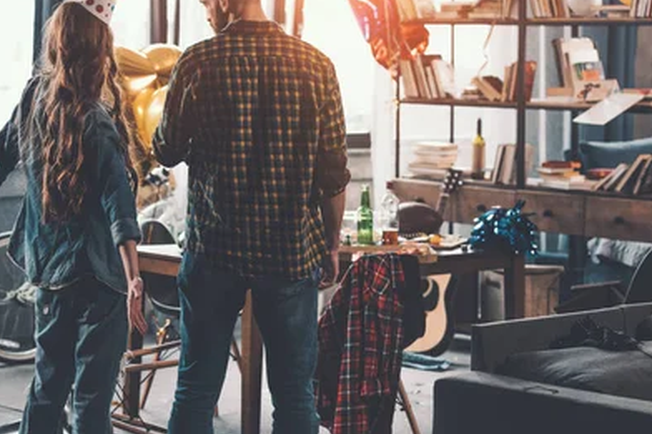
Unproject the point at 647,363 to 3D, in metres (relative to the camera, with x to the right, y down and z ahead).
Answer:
(0.84, 0.38, 3.86)

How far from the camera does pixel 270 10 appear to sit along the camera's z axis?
26.4 feet

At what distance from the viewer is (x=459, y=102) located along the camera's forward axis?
7811 mm

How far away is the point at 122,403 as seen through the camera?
5.71 m

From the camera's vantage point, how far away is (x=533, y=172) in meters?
9.70

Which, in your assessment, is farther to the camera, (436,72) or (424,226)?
(436,72)

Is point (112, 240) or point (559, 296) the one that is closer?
point (112, 240)

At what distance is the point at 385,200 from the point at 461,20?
2.13 meters

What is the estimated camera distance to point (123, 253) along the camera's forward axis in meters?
3.94

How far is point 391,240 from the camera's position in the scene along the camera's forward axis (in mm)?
5570

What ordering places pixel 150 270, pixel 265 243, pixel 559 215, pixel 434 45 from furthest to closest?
pixel 434 45, pixel 559 215, pixel 150 270, pixel 265 243

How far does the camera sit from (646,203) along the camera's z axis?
6.93 meters

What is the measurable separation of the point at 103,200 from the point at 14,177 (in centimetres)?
391

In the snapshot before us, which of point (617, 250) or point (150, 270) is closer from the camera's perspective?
point (150, 270)

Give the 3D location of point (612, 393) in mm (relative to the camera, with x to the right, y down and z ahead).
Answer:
(719, 442, 3706)

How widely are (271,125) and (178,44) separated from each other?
4044 millimetres

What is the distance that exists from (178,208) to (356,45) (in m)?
1.84

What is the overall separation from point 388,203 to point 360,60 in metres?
3.38

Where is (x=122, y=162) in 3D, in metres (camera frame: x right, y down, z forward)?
(-0.56, -0.15, 4.03)

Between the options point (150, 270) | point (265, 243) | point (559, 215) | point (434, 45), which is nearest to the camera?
point (265, 243)

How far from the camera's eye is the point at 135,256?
3956 millimetres

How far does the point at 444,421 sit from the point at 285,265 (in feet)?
1.92

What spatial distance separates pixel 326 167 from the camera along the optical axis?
394 cm
